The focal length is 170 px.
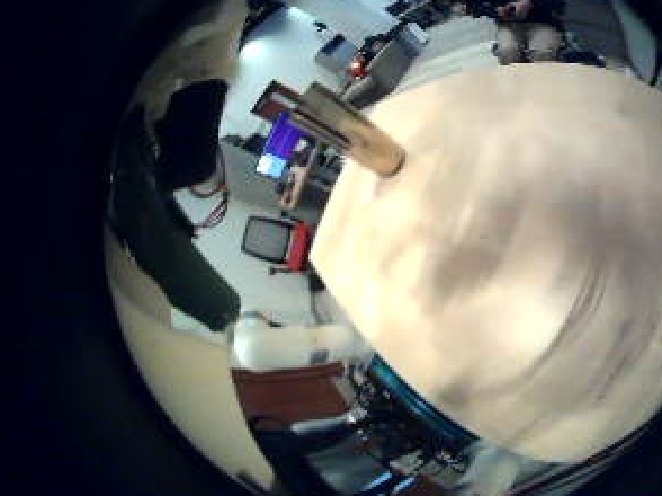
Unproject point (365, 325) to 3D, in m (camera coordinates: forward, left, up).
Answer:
(0.395, -0.071, -0.188)

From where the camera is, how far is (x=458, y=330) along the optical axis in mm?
195

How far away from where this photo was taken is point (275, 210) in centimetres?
266.9

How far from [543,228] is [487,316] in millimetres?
150

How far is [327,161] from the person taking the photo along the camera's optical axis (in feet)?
7.554

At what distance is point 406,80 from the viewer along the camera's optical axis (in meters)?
1.573

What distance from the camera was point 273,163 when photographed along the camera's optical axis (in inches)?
80.27

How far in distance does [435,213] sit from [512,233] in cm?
14.5

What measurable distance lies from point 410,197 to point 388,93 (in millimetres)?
2735

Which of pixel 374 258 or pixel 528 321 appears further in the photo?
pixel 374 258

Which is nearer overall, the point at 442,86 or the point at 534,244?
the point at 534,244

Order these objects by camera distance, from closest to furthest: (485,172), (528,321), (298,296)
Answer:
(528,321) < (485,172) < (298,296)

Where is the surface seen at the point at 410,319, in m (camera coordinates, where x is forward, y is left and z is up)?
(0.281, -0.136, -0.137)

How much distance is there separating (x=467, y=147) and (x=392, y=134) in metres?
0.295

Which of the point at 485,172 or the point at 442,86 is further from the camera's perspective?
the point at 442,86

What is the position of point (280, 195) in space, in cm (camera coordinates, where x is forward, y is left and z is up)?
(210.3, 64.4, 61.0)

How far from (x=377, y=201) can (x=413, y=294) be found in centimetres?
26.4

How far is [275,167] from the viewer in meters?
2.073

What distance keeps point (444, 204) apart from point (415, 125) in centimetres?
28.9

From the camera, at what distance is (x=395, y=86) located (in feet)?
5.625

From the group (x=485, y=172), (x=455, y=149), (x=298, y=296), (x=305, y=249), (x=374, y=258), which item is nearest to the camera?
(x=485, y=172)

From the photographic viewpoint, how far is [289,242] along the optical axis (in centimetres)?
217.0

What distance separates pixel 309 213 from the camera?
2658mm
